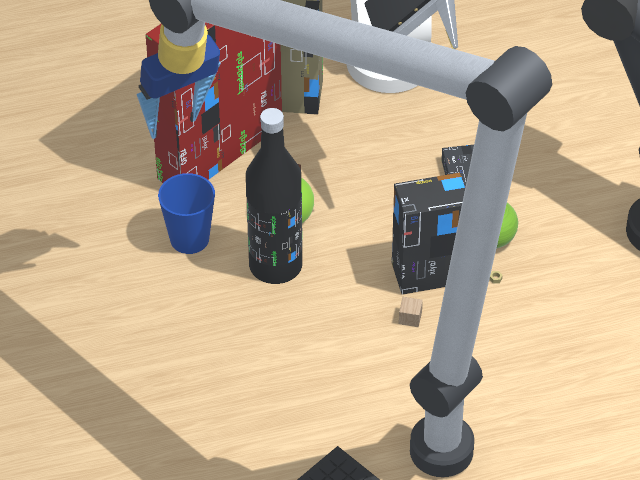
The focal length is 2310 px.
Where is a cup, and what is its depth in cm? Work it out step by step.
Position in the image: (187, 211)
Endpoints: (186, 173), (186, 253)
Size in the image = 253 − 173 = 80 px
Real size ≈ 11.4 cm
Depth = focal length × real size ÷ size in the image = 2310 × 11.4 ÷ 80 = 329.2 cm
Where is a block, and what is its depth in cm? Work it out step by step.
Position in the image: (410, 311)
Endpoints: (408, 325), (412, 298)
Size in the image = √((412 − 408)² + (325 − 298)²) = 27 px
Real size ≈ 3.9 cm
Depth = focal length × real size ÷ size in the image = 2310 × 3.9 ÷ 27 = 333.7 cm
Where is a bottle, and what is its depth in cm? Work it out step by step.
Position in the image: (274, 206)
Endpoints: (246, 196), (301, 195)
Size in the image = √((301 − 246)² + (196 − 195)²) = 55 px
Real size ≈ 7.5 cm
Depth = focal length × real size ÷ size in the image = 2310 × 7.5 ÷ 55 = 315.0 cm
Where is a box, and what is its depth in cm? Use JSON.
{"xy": [425, 230], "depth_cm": 313.3}
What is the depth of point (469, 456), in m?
3.019
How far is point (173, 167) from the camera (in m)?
3.312
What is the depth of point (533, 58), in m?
2.466
